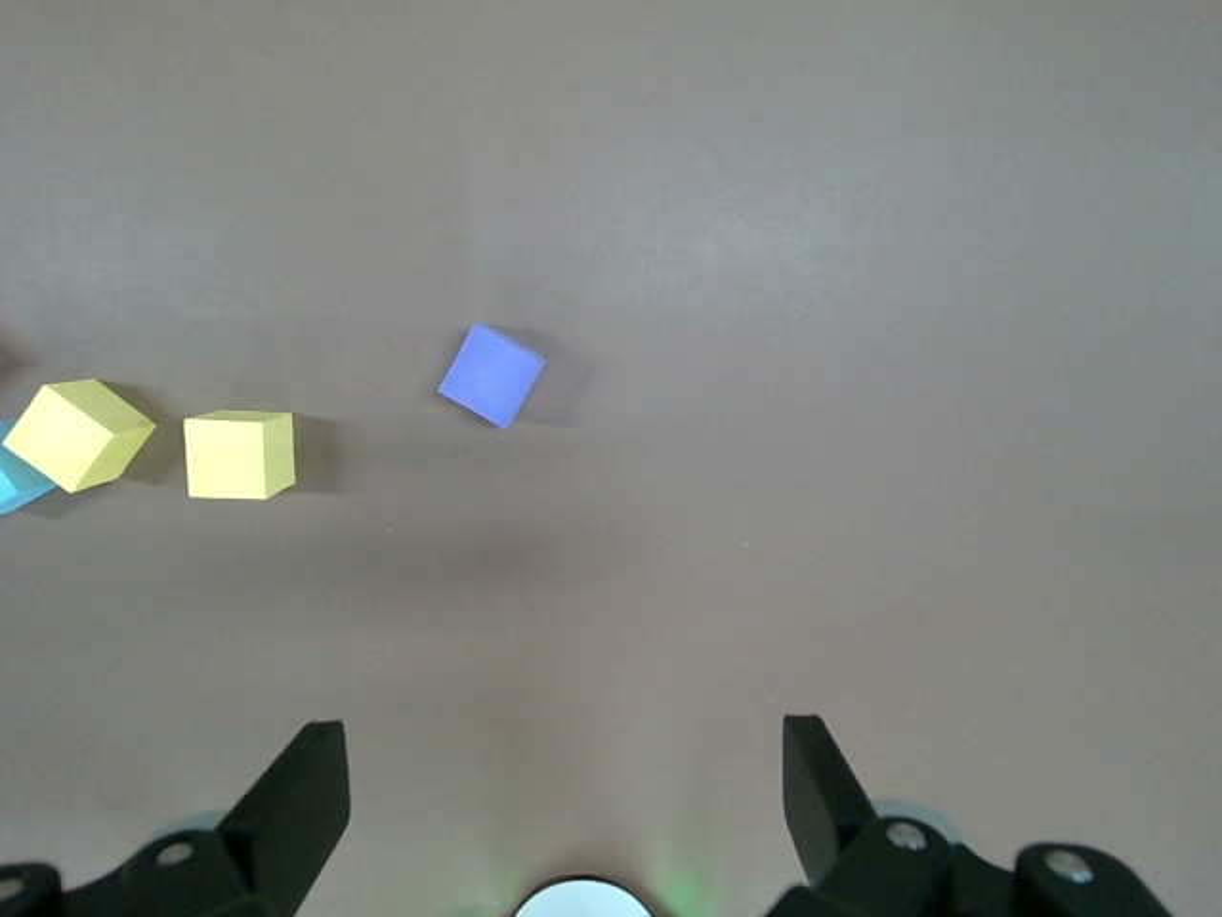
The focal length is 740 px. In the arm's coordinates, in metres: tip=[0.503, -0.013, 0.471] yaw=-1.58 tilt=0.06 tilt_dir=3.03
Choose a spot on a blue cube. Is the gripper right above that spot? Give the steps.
Blue cube: at (489, 381)
Where the gripper would land: (600, 433)
Offset right in the picture ≈ -0.082 m
Offset up in the picture ≈ 0.050 m
Picture right, in the arm's axes = (cos(yaw), sin(yaw)) = (cos(-1.58), sin(-1.58)) = (-0.009, -1.000)
Picture up, in the arm's axes = (-sin(yaw), cos(yaw)) = (1.000, -0.009)
Move = offset right × picture right + offset up × picture up = -0.082 × (-0.009, -1.000) + 0.050 × (1.000, -0.009) = (0.051, 0.082) m
Target = tip + move = (0.503, -0.013) + (0.051, 0.082) = (0.554, 0.069) m
Distance to move = √(0.051² + 0.082²) = 0.097 m
Lined up (within 0.02 m)? 0.097 ≥ 0.02, so no
